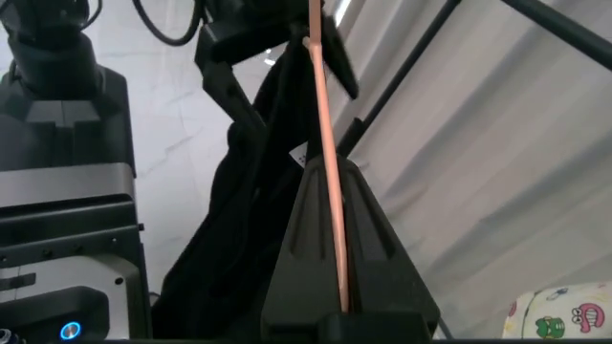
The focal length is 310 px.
Looking at point (88, 72) and point (401, 21), what sits nearer the lens is point (88, 72).
Between point (88, 72) and point (490, 184), the distance is 1.29 m.
Of point (443, 81) and point (522, 26), the one sitting further away is point (443, 81).
Point (431, 130) appears at a camera distance of 1.40 m.
From where the picture was taken, point (459, 223) is about 1.32 m away.
